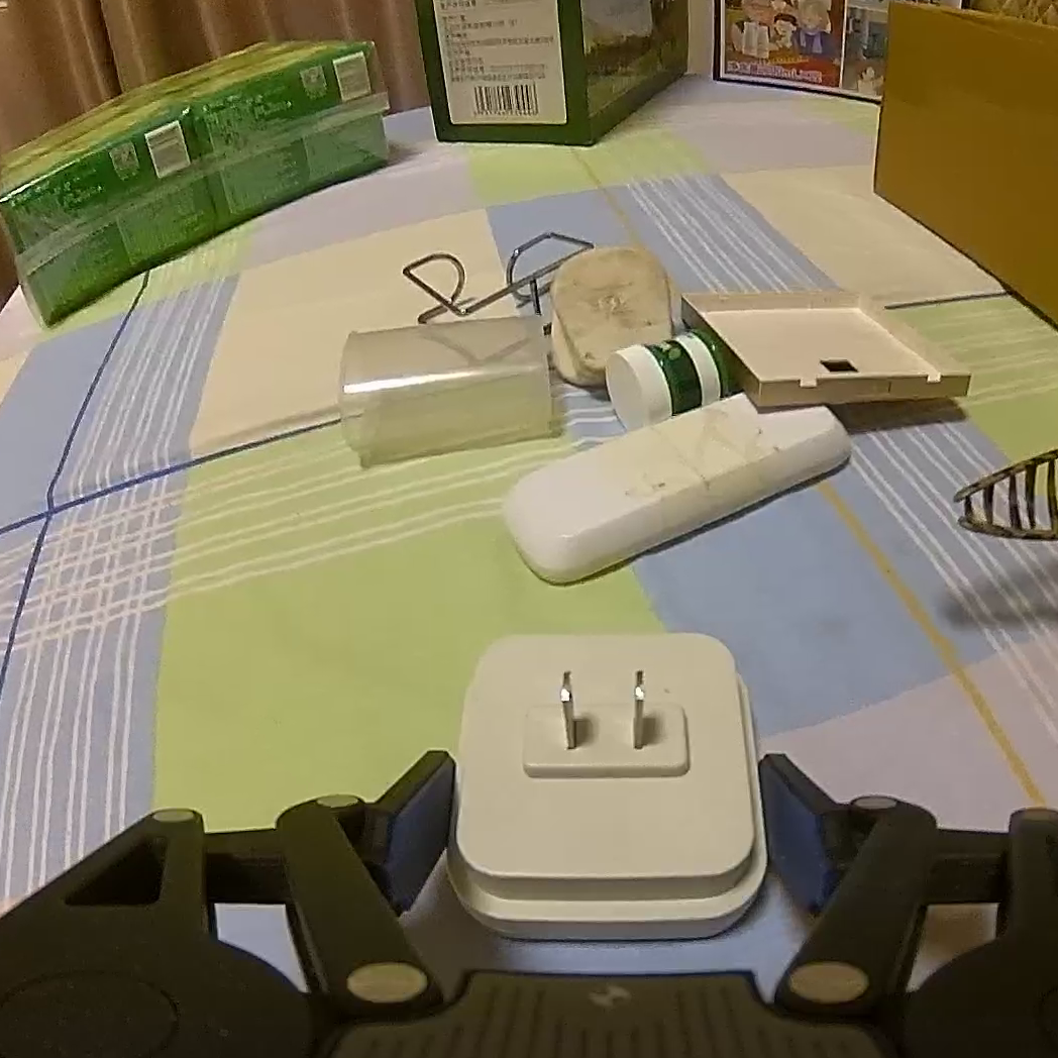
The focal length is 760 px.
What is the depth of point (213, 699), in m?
0.194
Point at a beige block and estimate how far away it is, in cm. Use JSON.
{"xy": [605, 312], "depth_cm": 26.4}
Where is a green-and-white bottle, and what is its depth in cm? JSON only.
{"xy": [665, 383], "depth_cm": 24.0}
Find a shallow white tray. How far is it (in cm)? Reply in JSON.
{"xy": [822, 347], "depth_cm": 27.2}
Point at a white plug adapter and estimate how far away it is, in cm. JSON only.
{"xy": [605, 751], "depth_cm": 13.5}
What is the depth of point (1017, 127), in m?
0.270
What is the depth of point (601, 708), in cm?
14.2
